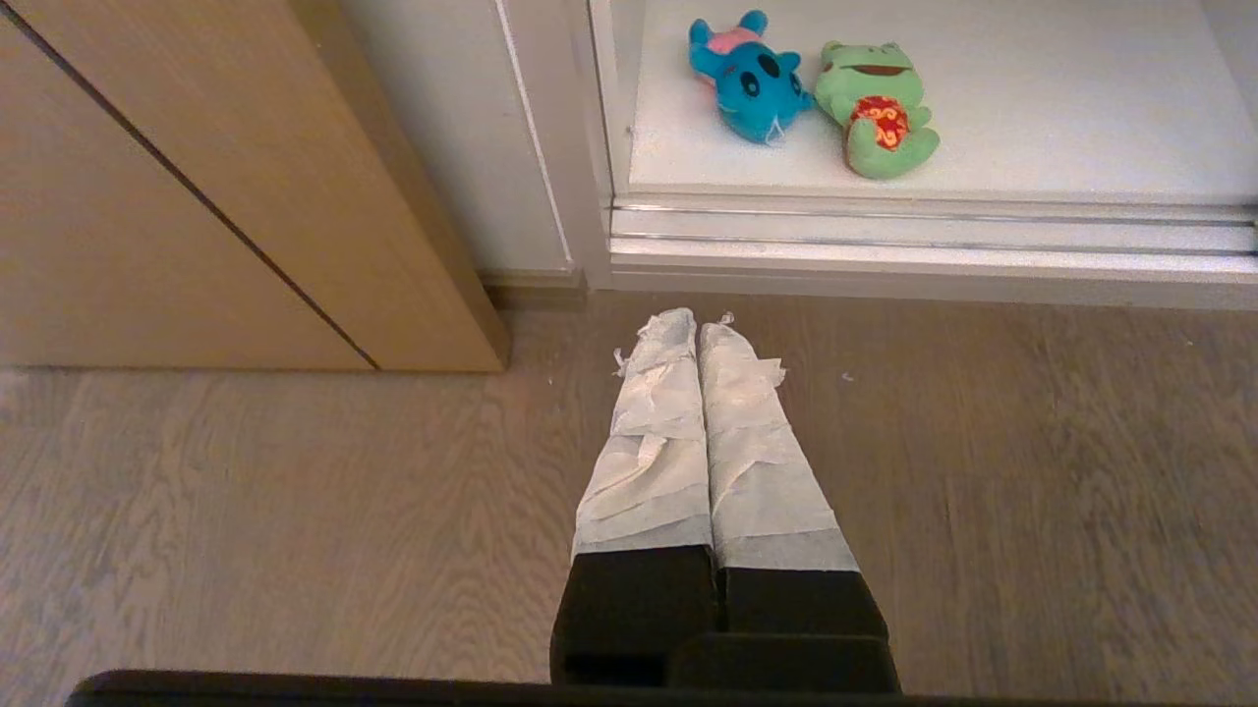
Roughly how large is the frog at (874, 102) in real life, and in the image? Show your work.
Physical size ~ 17.6 cm
Endpoints: (846, 45), (909, 171)
Size in the image = sqrt((909 - 846)**2 + (171 - 45)**2) = 141 px
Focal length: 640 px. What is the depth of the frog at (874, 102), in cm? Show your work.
Depth = focal length * physical size / size in the image = 640 * 17.6 / 141 = 79.9 cm
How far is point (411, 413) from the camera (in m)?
0.794
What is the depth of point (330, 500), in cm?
75.6
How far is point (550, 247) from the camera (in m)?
0.751
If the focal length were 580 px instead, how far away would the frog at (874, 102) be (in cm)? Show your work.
Depth = focal length * physical size / size in the image = 580 * 17.6 / 141 = 72.4 cm
